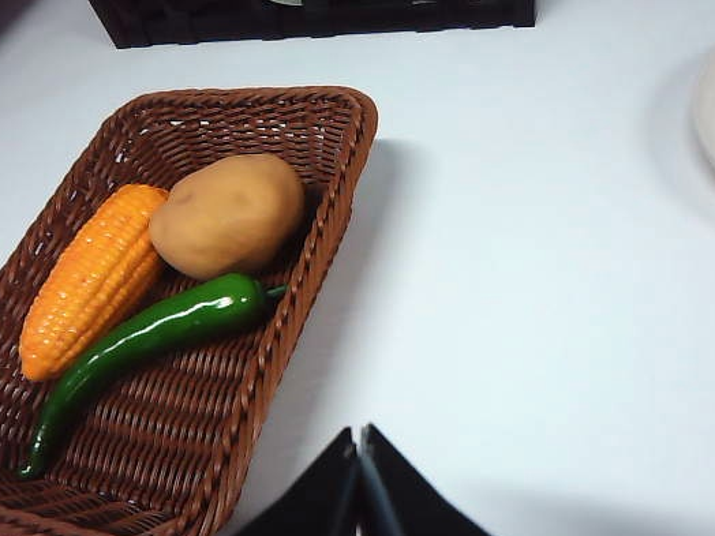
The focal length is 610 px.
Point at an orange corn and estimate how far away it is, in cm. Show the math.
Pixel: (108, 268)
Opposite edges: (61, 255), (128, 310)
Span in pixels = √((128 - 61)² + (310 - 255)²) = 87 px
Actual span ≈ 4.7 cm
Distance = focal length · actual span / span in pixels = 610 · 4.7 / 87 = 33.0 cm
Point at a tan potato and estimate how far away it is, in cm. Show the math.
Pixel: (229, 216)
Opposite edges: (176, 268), (283, 161)
Span in pixels = √((283 - 176)² + (268 - 161)²) = 151 px
Actual span ≈ 8.5 cm
Distance = focal length · actual span / span in pixels = 610 · 8.5 / 151 = 34.3 cm
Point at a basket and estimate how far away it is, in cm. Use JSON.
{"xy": [148, 476], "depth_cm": 31.4}
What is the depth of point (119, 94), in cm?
55.4
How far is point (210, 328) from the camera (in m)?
0.332
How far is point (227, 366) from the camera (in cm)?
34.1
